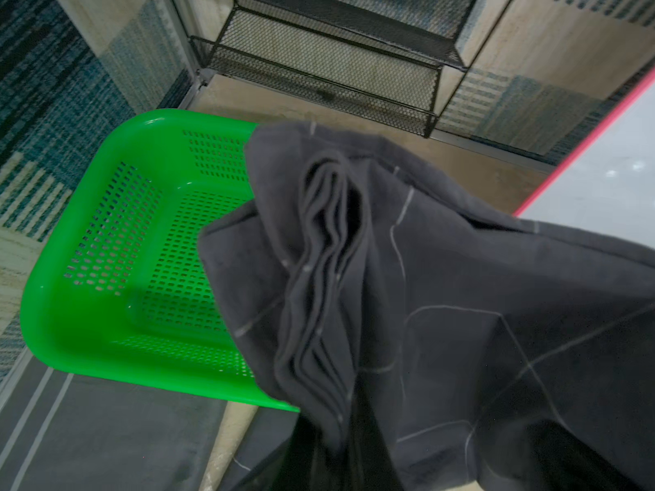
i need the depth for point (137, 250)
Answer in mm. 347 mm
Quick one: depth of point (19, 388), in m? 0.316 m
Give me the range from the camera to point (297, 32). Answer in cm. 40.6 cm
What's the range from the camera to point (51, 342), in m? 0.246 m
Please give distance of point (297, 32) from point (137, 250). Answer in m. 0.361 m
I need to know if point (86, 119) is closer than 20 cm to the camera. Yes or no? no
